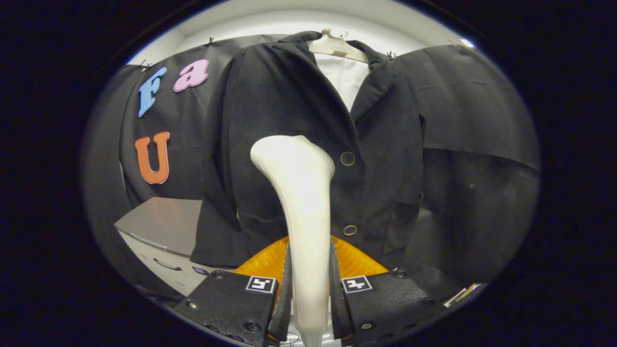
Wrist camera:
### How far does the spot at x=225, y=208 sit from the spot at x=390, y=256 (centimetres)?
approx. 35.6 centimetres

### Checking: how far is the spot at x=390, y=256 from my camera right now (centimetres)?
approx. 25.8 centimetres

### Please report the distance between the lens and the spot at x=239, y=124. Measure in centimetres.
approx. 18.1 centimetres

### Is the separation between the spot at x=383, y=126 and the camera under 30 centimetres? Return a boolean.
true

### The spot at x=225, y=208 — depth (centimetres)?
approx. 25.3 centimetres

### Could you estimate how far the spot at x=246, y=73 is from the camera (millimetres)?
approx. 170 millimetres

